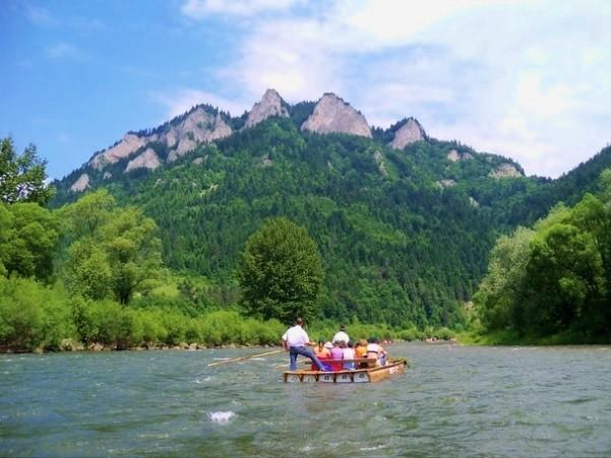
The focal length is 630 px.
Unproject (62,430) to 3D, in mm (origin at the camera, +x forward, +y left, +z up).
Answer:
(14051, 5383, -4459)

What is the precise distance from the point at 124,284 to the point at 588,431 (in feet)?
207

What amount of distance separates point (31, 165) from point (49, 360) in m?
38.3

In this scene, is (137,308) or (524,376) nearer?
(524,376)

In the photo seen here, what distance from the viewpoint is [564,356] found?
40.0 meters

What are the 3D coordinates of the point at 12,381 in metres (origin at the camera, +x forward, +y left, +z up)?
(25.31, 11.68, -6.08)

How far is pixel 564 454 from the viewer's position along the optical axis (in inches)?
440

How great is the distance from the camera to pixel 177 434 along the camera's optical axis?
13.5m

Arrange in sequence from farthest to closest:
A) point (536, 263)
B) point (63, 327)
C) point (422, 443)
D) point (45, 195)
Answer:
point (45, 195)
point (536, 263)
point (63, 327)
point (422, 443)

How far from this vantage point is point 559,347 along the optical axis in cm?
5386

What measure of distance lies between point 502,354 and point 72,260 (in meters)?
45.9

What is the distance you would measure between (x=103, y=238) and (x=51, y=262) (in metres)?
6.12

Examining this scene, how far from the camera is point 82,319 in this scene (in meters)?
55.7

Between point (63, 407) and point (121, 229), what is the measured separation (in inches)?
2179

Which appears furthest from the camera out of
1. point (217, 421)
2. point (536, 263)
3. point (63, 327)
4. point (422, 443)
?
point (536, 263)

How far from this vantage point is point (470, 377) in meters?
28.0

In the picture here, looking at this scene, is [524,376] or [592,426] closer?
[592,426]

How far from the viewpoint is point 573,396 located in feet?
63.6

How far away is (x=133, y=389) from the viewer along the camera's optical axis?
23396 mm

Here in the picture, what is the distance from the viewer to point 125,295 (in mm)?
71766

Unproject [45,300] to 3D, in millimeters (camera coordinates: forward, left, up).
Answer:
(52705, 21627, -5914)

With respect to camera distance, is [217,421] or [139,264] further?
[139,264]

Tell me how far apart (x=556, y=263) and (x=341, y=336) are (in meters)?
35.5
